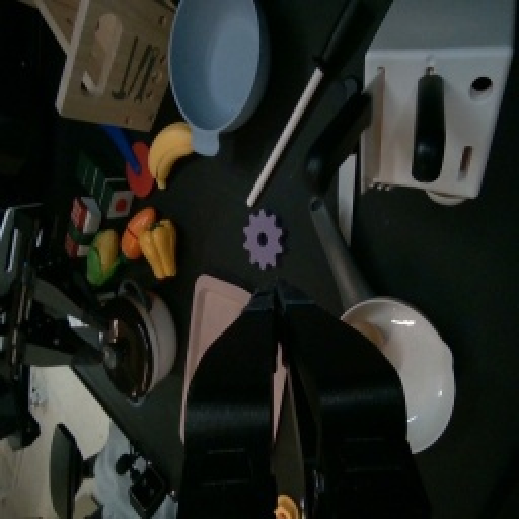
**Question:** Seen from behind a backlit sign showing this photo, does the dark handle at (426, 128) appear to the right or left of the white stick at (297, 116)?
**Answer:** Left.

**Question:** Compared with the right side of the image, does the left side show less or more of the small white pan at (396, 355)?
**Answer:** Less.

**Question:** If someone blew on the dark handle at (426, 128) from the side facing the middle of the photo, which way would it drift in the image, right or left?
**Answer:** Right.

